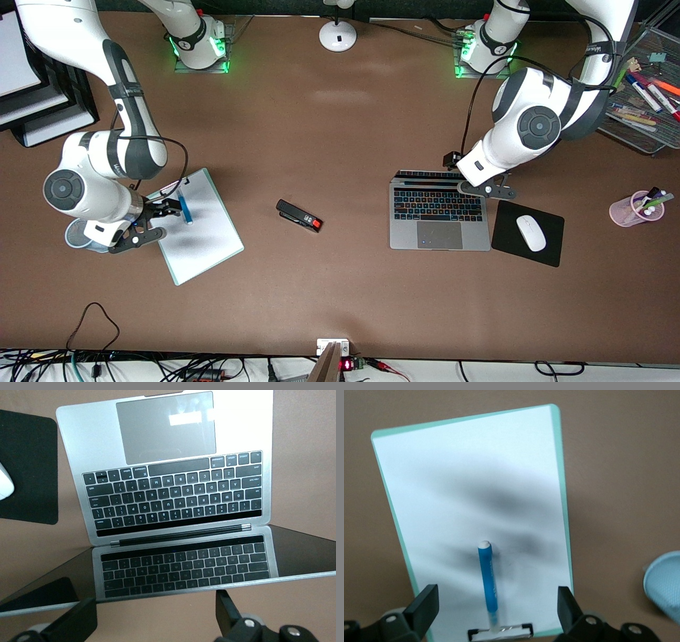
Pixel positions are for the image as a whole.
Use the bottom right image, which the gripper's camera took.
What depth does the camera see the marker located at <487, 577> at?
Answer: 26 centimeters.
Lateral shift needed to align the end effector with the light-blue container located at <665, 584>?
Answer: 19 centimeters to the right.
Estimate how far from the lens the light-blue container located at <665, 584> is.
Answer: 24 centimeters.
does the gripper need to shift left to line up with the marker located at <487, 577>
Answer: Yes.
